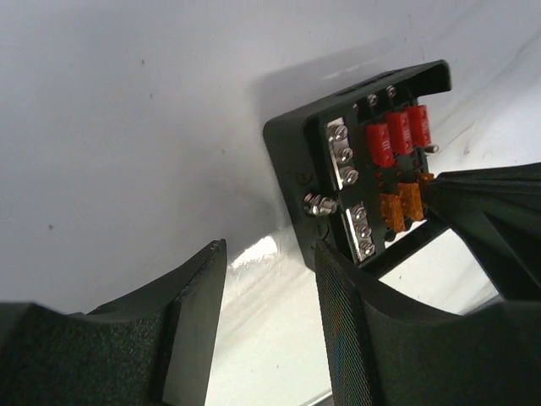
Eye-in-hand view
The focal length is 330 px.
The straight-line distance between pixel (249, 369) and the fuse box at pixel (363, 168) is 11.9 cm.
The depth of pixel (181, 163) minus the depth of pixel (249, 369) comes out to -3.8 cm.
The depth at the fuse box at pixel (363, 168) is 15.0 cm.
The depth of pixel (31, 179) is 11.4 cm.
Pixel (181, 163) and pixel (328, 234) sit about 7.4 cm from each other.
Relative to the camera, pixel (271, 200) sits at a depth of 16.0 cm.
